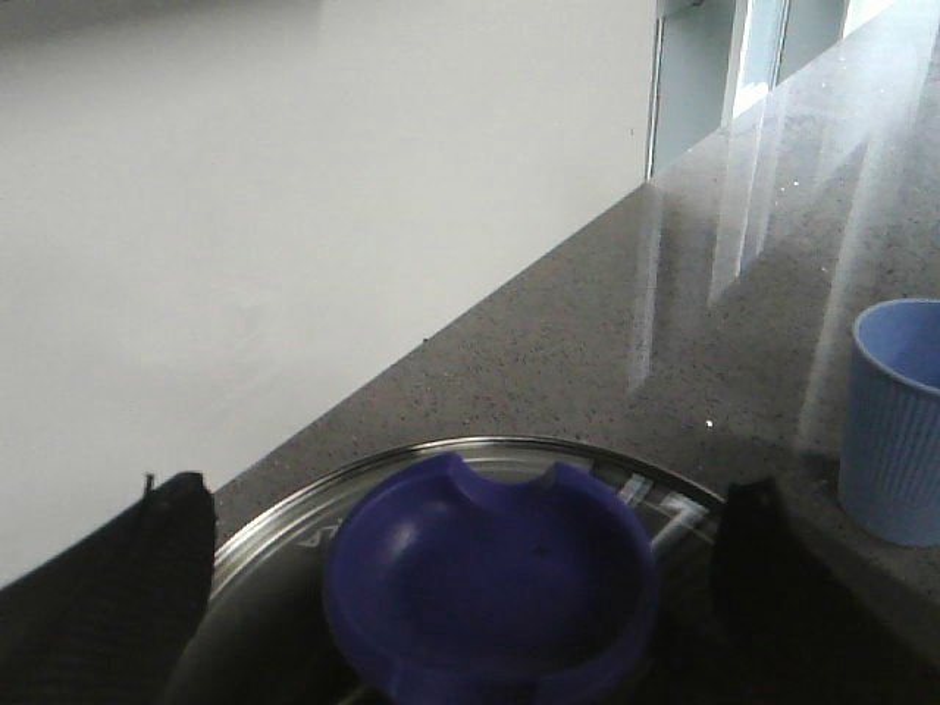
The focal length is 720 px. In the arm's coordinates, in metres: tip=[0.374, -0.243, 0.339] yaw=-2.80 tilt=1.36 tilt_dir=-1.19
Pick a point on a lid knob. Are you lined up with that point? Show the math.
Lid knob: pixel (491, 580)
Spot straight below the gripper: (484, 643)
Error right in the image ~ 0.002 m
Error up in the image ~ 0.012 m
Image right, in the arm's axes = (cos(yaw), sin(yaw)) = (cos(-2.80), sin(-2.80)) = (-0.942, -0.335)
Image up, in the arm's axes = (-sin(yaw), cos(yaw)) = (0.335, -0.942)
Move = error right * image right + error up * image up = 0.002 * (-0.942, -0.335) + 0.012 * (0.335, -0.942) = (0.002, -0.012) m
Target = tip + move = (0.374, -0.243) + (0.002, -0.012) = (0.376, -0.255) m
Distance to move = sqrt(0.002**2 + (-0.012)**2) = 0.012 m
Lined up (within 0.02 m)? 0.012 < 0.02, so yes
